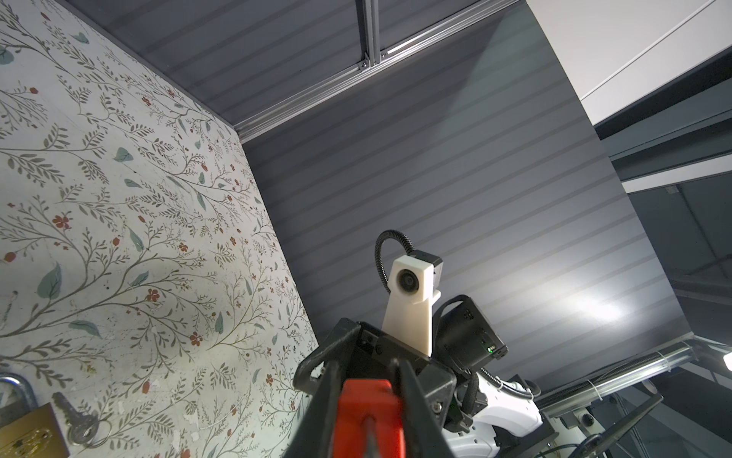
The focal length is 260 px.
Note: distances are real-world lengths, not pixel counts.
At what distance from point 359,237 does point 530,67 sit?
67.5cm

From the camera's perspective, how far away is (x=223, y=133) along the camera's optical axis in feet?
2.137

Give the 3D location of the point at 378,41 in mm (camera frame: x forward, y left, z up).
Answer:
(682, -33, 467)

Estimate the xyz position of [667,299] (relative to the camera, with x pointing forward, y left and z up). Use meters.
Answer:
(0.682, -0.803, -0.175)

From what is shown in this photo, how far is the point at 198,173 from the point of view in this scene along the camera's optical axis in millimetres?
485

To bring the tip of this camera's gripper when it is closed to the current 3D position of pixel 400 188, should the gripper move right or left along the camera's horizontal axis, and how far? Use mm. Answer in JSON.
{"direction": "right", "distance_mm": 102}

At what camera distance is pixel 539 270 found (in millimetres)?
715

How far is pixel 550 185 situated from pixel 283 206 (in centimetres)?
77.5

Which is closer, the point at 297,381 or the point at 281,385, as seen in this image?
the point at 297,381

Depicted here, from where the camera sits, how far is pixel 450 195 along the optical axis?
2.446 ft

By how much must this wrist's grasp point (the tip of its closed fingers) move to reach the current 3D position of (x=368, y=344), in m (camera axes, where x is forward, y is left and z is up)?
(0.154, -0.004, -0.053)

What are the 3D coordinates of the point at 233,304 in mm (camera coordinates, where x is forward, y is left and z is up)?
(434, 223, -119)

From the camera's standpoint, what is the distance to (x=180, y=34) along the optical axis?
48.5 cm

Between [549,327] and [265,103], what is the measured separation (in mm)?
994

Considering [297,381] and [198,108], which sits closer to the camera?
[297,381]

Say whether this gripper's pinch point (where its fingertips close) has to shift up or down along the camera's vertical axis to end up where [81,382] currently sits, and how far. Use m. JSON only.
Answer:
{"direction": "down", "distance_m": 0.068}

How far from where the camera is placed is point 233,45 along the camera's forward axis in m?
0.547

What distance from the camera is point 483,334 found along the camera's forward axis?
265 millimetres

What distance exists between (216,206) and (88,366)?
32.0 cm

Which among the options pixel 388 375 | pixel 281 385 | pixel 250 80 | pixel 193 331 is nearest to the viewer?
pixel 388 375

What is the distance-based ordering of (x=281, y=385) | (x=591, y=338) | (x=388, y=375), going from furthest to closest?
(x=591, y=338) > (x=281, y=385) > (x=388, y=375)

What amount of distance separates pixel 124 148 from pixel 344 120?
548 mm

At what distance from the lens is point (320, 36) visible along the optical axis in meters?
0.619

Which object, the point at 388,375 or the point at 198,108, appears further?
the point at 198,108

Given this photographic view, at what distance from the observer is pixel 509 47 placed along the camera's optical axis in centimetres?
74.8

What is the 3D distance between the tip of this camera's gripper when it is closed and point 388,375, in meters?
0.141

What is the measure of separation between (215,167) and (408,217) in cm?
50.0
